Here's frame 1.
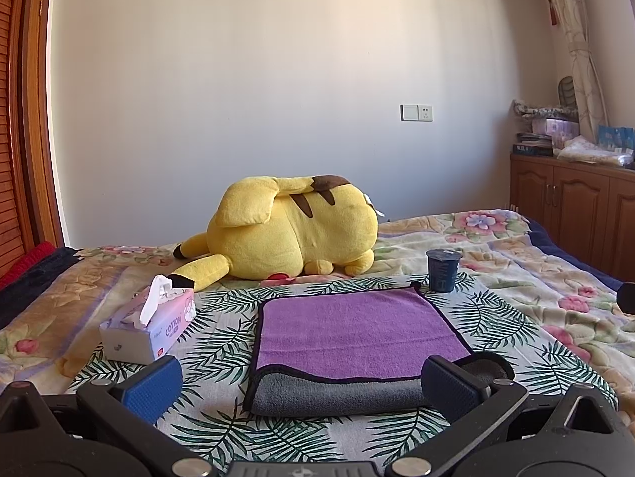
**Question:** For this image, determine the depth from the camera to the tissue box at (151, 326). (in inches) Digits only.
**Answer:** 18.0

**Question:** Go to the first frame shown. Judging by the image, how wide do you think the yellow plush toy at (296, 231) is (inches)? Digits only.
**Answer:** 8.4

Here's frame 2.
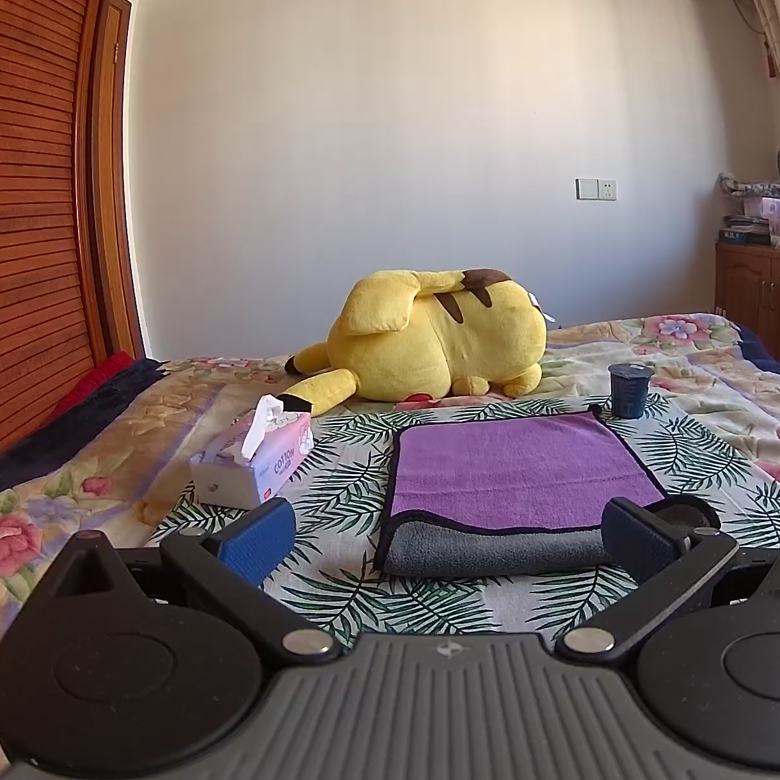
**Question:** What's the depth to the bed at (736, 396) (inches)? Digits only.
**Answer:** 29.6

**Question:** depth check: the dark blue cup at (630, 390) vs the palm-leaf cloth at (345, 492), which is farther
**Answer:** dark blue cup

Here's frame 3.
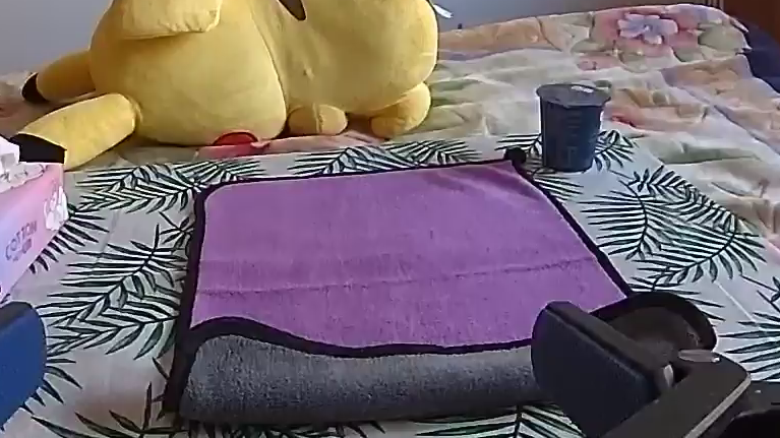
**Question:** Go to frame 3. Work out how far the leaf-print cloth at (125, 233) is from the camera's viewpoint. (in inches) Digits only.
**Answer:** 22.8

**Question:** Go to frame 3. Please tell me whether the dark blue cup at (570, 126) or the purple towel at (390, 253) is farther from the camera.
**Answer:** dark blue cup

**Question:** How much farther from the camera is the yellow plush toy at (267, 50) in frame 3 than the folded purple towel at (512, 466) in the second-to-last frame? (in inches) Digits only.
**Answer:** 10.7

